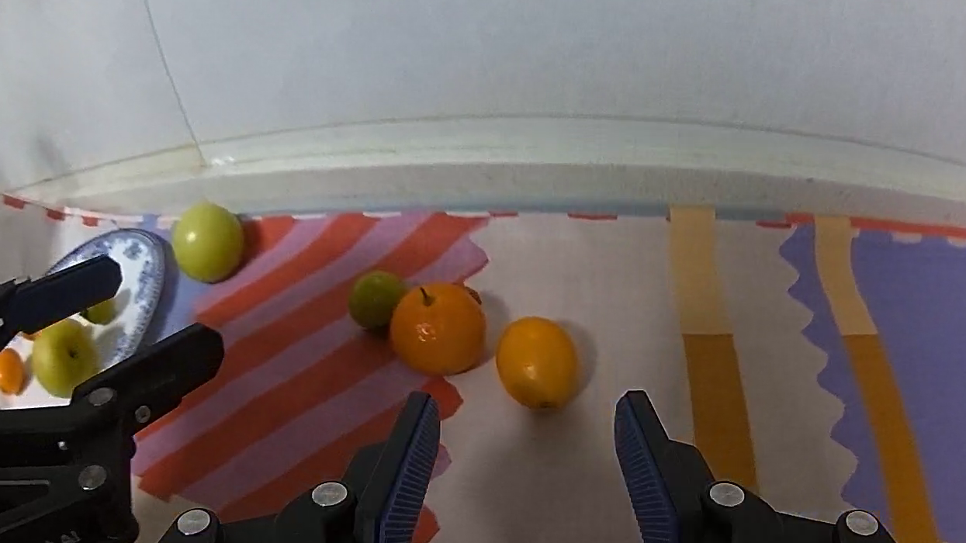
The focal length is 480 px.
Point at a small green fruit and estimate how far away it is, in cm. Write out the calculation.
Pixel: (377, 298)
Edges: (359, 326), (389, 272)
Size in the image = sqrt((389 - 359)^2 + (326 - 272)^2) = 62 px
True size ≈ 2.9 cm
Depth = focal length * true size / size in the image = 480 * 2.9 / 62 = 22.5 cm
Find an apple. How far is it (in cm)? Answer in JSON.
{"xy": [208, 242], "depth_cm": 23.4}
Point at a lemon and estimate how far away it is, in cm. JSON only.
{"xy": [538, 362], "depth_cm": 17.5}
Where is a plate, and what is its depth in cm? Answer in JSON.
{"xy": [140, 269], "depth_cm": 25.5}
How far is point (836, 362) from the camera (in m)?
0.190
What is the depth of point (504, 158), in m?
0.245
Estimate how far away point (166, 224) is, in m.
0.287
